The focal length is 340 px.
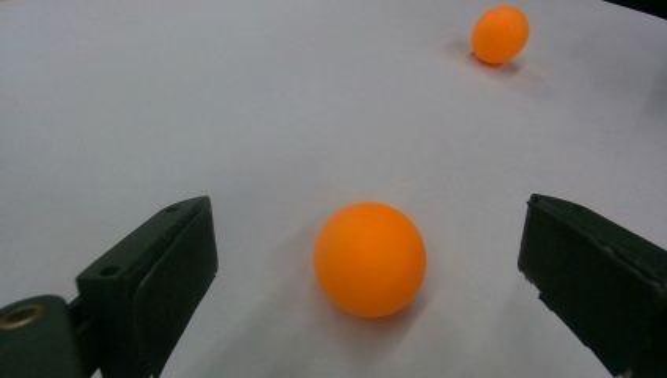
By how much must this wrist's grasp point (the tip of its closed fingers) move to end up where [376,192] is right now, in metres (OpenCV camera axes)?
(0.012, -0.006, 0.058)

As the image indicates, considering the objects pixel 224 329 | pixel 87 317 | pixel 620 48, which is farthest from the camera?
pixel 620 48

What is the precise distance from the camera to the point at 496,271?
0.148 metres

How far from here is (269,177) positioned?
172 mm

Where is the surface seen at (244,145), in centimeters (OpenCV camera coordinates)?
(-4.8, -2.4, 18.5)

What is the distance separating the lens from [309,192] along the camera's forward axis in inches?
6.58

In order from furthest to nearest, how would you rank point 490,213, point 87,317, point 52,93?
point 52,93
point 490,213
point 87,317

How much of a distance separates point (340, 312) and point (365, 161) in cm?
8.5

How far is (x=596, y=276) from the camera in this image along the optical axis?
0.061 m

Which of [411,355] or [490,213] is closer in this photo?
[411,355]

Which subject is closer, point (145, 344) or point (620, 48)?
point (145, 344)

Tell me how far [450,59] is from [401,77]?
56mm

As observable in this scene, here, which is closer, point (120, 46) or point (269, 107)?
point (269, 107)

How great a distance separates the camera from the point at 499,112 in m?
0.229

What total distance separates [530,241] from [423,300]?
0.067 metres

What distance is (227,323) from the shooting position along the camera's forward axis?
0.405 ft

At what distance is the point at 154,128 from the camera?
18.7 centimetres

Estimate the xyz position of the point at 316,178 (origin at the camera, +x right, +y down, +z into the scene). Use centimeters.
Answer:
(-0.9, -0.5, 17.4)

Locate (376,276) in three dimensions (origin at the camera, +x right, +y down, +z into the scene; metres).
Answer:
(0.013, 0.027, 0.108)

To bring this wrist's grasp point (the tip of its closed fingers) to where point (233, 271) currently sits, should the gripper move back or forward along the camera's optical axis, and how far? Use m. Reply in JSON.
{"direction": "forward", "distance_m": 0.024}

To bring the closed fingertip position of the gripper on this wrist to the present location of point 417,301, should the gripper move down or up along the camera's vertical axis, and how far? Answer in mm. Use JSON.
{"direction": "down", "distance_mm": 37}

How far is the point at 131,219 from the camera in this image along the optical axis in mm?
148

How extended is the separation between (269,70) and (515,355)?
21.3 cm

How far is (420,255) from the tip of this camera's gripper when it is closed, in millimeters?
25

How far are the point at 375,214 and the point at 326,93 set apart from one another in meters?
0.130

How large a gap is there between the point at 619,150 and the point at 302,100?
202 millimetres

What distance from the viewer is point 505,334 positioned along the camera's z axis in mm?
130
